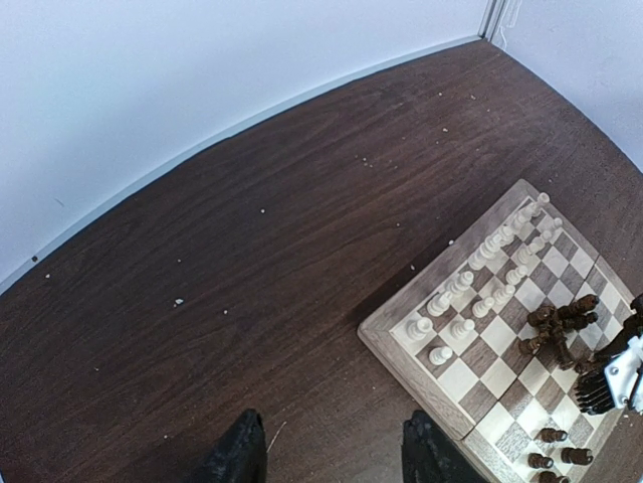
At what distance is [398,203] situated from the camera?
0.39 m

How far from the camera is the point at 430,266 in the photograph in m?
0.33

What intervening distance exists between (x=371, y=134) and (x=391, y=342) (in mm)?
279

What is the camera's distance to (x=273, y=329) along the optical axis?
323mm

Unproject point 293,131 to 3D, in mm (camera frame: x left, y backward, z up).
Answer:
(50, -437, 161)

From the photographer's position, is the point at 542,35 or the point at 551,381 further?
the point at 542,35

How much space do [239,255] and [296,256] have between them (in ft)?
0.20

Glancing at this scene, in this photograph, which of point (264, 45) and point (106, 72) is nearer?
point (106, 72)

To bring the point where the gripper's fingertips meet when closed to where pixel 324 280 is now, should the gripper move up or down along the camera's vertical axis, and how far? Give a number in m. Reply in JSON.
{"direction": "up", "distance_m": 0.023}

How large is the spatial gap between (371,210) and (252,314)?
0.17 meters

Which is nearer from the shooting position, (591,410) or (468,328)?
(591,410)

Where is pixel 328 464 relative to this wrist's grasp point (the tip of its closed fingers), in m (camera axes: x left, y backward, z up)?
(0.004, -0.174, -0.141)

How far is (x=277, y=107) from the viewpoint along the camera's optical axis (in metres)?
0.46

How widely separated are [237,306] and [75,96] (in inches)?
11.75

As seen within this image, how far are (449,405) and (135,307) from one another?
335mm

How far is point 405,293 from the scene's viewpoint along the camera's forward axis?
0.32 m

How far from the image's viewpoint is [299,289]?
0.34 m

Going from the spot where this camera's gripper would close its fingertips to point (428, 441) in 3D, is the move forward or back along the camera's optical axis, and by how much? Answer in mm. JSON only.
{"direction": "back", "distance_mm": 20}

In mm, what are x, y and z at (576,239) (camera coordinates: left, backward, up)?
(-303, -343, 14)

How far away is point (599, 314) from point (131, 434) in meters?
0.53

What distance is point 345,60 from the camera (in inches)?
19.06

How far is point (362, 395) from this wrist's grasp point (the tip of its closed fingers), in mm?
221

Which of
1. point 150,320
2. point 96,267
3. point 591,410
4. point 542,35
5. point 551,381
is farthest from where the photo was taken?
point 542,35

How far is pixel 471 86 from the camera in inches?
19.71

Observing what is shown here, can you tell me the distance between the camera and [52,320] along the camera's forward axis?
0.31 m

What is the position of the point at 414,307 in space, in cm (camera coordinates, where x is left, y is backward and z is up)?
(-7.9, -30.9, -5.3)

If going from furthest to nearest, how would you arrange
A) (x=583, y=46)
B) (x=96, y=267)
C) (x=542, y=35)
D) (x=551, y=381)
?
(x=542, y=35)
(x=583, y=46)
(x=96, y=267)
(x=551, y=381)
